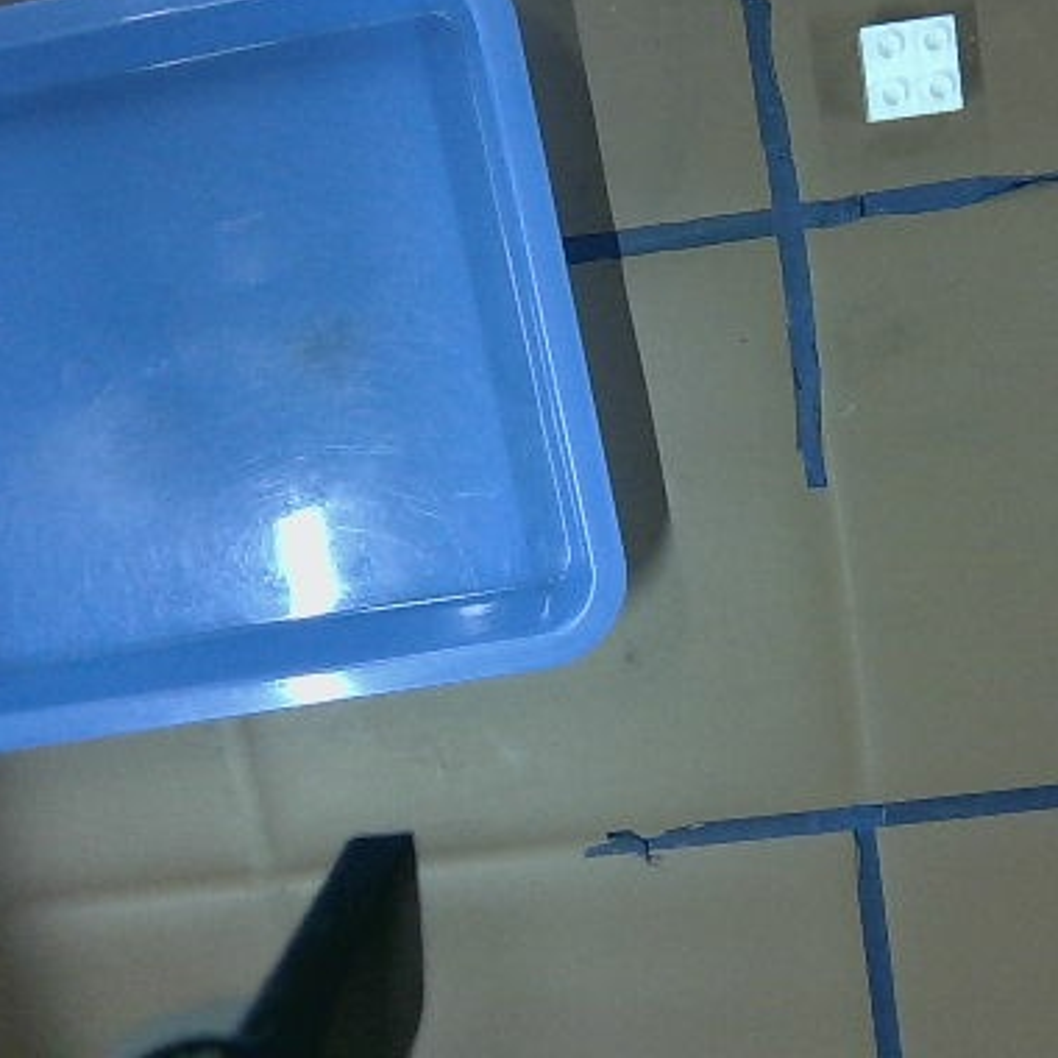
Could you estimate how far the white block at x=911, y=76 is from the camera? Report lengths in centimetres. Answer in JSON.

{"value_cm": 43.4}

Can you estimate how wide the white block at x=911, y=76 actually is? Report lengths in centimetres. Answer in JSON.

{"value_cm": 3.1}

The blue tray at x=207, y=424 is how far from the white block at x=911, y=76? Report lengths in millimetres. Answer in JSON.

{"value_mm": 291}

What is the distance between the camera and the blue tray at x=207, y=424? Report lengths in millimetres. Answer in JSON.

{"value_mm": 493}

